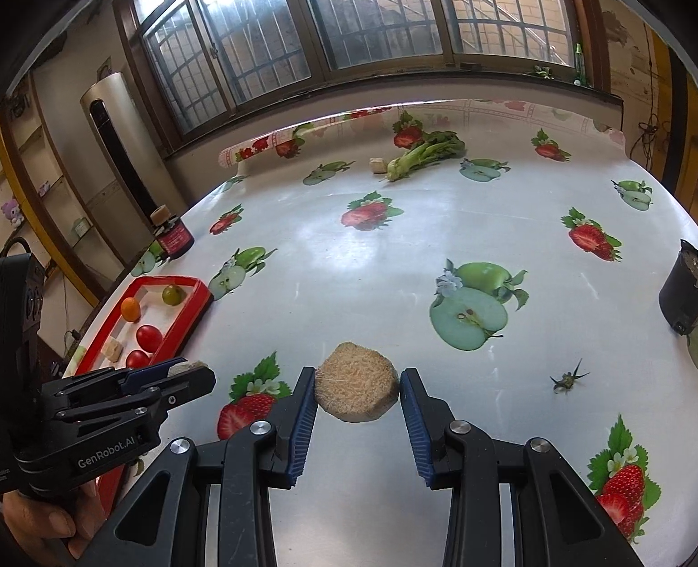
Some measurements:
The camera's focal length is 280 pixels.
(1) Can you tell how much farther the camera is from pixel (408, 480) than from pixel (271, 426)? Tell me briefly.
Solution: Depth difference is 4.8 cm.
(2) Going by depth from the camera, is pixel (390, 81) the nearer one relative to pixel (188, 133)?
Solution: Yes
(3) 20 cm — is pixel (350, 462) closer than that to the camera?
Solution: Yes
